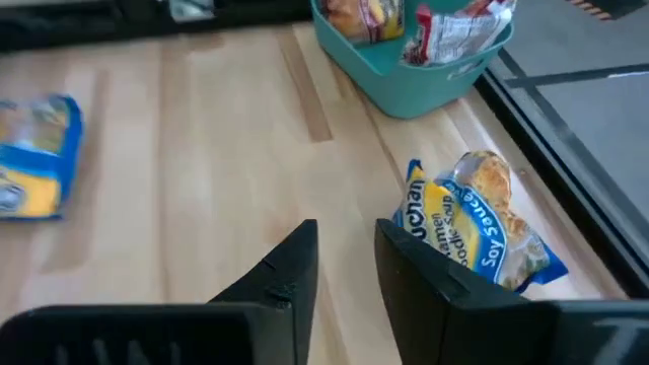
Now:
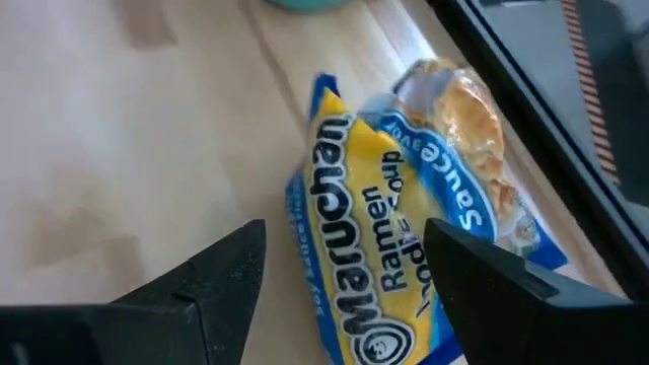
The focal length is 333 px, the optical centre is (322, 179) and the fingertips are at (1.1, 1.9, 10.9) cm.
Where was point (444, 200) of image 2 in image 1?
[475, 221]
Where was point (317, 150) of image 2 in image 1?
[409, 194]
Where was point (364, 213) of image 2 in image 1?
[431, 224]
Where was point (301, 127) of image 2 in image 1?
[401, 184]
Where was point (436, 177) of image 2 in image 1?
[471, 210]
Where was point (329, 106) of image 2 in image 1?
[416, 175]
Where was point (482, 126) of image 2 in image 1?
[498, 184]
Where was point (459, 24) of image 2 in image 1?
[513, 125]
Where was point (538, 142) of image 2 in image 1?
[563, 193]
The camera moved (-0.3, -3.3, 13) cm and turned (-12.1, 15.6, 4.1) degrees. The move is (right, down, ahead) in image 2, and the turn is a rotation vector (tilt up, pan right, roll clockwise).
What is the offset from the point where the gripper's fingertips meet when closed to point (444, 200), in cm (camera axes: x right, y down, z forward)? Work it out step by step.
In image 1: (475, 221)
Lens distortion: small
Without the rotation = (475, 221) rotated by (12.1, -15.6, -4.1) degrees = (375, 142)
Parallax in x = 375 - 444 = -69 px
Pixels from centre = 375 - 322 = 53 px
Depth = (focal length × move right - pixels from centre × move ahead) / parallax = (333 × (-0.3) - 53 × 13) / (-69) = (-99.9 - 689) / (-69) = -788.9 / (-69) = 11.4 cm
Right of the camera = (x - centre x) × depth / focal length = (444 - 322) × 11.4 / 333 = 4.2 cm
Down from the camera = (y - centre y) × depth / focal length = (200 - 179) × 11.4 / 333 = 0.7 cm
From the fingertips = (right, down, depth) - fingertips = (4.2, 0.7, 11.4) - (1.1, 1.9, 10.9) = (3.1, -1.2, 0.5) cm
Is that point where the fingertips would close? maybe
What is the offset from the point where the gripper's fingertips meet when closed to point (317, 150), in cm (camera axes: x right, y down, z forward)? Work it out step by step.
In image 1: (409, 194)
Lens distortion: small
Without the rotation = (409, 194) rotated by (12.1, -15.6, -4.1) degrees = (315, 120)
Parallax in y = 120 - 150 = -30 px
Pixels from centre = 120 - 179 = -59 px
Depth = (focal length × move down - pixels from centre × move ahead) / parallax = (333 × (-3.3) - (-59) × 13) / (-30) = (-1098.9 - (-767)) / (-30) = -331.9 / (-30) = 11.1 cm
Right of the camera = (x - centre x) × depth / focal length = (317 - 322) × 11.1 / 333 = -0.2 cm
Down from the camera = (y - centre y) × depth / focal length = (150 - 179) × 11.1 / 333 = -1.0 cm
From the fingertips = (right, down, depth) - fingertips = (-0.2, -1.0, 11.1) - (1.1, 1.9, 10.9) = (-1.3, -2.9, 0.2) cm
Is that point where the fingertips would close? no
